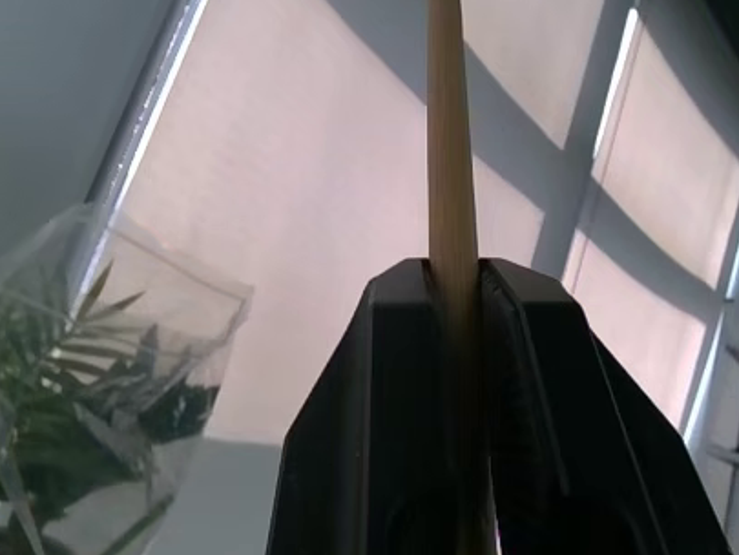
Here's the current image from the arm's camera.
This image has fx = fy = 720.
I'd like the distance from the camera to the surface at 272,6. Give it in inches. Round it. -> I'd estimate 37 in.
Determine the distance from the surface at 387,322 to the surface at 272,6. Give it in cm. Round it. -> That's roughly 96 cm.
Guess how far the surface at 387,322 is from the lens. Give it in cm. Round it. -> Estimated at 8 cm.
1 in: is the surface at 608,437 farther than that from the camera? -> yes
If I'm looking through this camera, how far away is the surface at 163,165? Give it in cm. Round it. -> I'd estimate 88 cm.
